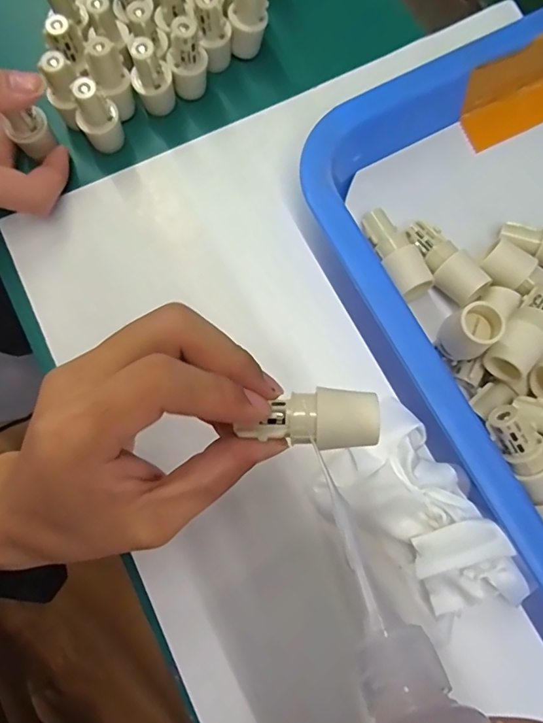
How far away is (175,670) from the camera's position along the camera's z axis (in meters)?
0.238

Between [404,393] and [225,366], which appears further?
[404,393]

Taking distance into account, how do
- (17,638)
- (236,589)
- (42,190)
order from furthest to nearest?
(17,638) → (42,190) → (236,589)

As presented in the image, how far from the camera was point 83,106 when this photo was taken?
267mm

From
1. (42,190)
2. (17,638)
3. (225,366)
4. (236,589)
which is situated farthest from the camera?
(17,638)

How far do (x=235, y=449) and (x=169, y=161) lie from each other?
203 millimetres

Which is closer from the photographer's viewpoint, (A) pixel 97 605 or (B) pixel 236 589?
(B) pixel 236 589

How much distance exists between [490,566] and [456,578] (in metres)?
0.016

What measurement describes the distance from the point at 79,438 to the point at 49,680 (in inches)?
12.96

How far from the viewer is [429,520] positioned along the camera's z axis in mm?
244

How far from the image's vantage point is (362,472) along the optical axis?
0.803 ft

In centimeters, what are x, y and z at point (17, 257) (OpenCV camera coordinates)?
(-14.8, -6.0, 28.2)

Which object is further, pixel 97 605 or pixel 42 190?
pixel 97 605

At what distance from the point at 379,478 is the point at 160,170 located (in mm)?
221

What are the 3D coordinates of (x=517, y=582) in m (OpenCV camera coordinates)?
(0.112, 0.101, 0.221)

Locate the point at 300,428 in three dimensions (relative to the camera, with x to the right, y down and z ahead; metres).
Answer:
(0.010, 0.024, 0.175)

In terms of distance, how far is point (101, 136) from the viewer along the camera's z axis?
287 millimetres

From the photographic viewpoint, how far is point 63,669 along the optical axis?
1.289 ft

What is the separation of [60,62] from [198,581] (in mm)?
290

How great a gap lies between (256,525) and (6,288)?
20.3 cm

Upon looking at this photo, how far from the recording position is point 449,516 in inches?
9.24

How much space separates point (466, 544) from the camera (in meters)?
0.222

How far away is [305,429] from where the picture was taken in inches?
6.86
